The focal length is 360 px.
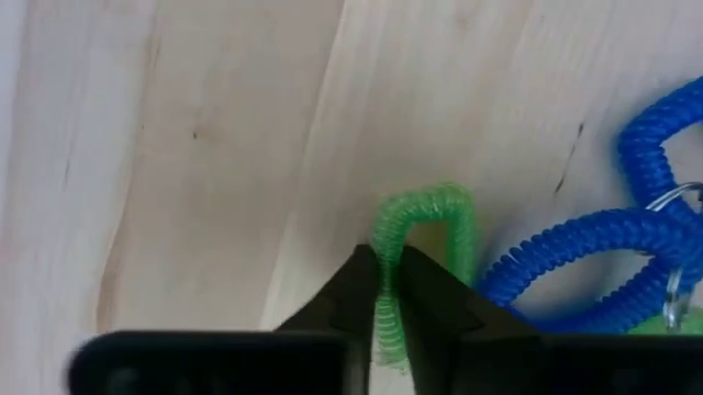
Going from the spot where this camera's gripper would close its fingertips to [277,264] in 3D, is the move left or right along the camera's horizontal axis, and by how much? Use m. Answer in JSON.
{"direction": "left", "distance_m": 0.033}

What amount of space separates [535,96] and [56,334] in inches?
6.32

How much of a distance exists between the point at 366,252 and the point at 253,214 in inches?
1.35

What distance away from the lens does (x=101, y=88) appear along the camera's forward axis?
0.095m

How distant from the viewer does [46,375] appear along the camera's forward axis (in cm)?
11.6

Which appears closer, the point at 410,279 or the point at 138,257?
the point at 410,279

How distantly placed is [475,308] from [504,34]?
69mm

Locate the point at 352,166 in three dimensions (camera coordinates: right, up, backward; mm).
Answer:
(-1, 10, -98)

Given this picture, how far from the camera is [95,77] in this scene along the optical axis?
0.308 feet

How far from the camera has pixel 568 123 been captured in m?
0.095

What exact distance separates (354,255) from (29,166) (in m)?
0.095

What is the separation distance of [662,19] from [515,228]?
0.209ft

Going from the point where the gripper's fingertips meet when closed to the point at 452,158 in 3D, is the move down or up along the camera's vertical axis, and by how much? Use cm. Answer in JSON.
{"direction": "up", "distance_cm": 3.1}

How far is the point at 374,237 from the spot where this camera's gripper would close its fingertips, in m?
0.015

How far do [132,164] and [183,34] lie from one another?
0.126 ft

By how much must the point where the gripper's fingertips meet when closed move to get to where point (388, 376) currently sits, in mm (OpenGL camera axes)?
(1, -37, -4)

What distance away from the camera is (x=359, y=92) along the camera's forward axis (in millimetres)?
94

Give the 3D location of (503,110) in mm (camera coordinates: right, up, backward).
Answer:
(40, 24, -95)

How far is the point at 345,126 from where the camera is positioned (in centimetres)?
9.6

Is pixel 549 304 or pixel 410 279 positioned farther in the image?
pixel 549 304

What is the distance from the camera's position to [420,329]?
78 mm

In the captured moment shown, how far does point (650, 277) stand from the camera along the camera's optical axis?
97 mm

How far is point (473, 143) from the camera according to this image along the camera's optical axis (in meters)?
0.097

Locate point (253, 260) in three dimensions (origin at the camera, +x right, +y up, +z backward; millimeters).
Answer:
(-30, -17, -105)
